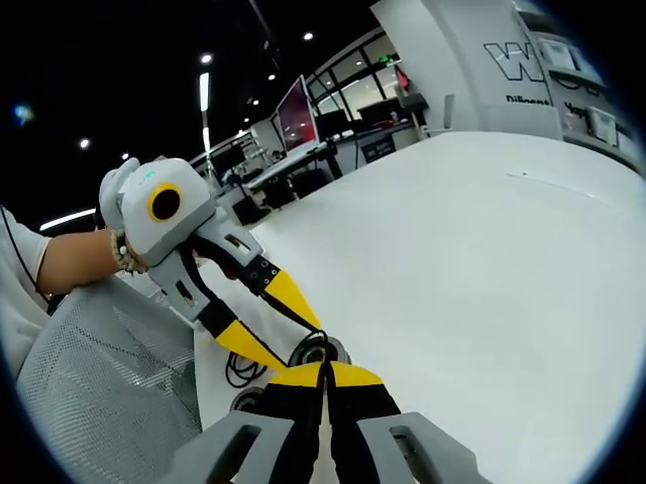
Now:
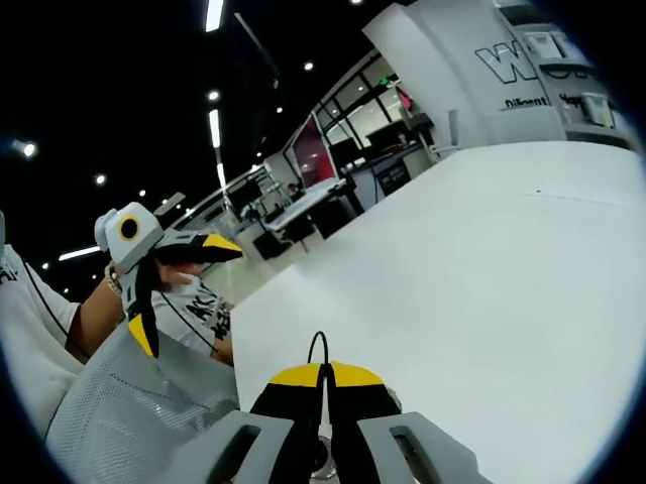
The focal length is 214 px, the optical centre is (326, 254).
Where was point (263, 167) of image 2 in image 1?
[250, 133]
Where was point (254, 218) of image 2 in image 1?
[236, 183]
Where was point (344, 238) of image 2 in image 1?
[320, 199]
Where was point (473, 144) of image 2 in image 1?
[466, 128]
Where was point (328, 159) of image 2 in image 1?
[311, 124]
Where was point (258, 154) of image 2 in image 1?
[246, 120]
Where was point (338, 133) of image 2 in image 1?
[329, 104]
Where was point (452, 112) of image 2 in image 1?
[449, 97]
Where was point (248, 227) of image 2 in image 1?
[229, 192]
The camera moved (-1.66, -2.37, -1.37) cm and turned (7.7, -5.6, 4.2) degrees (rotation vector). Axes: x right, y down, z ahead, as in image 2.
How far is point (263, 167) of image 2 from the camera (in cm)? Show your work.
Same point in image 1: (250, 133)
Lens distortion: too large to triangulate
Estimated depth ≈ 443.3 cm
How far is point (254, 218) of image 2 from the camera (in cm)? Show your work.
Same point in image 1: (236, 183)
Lens distortion: too large to triangulate
Estimated depth ≈ 347.6 cm
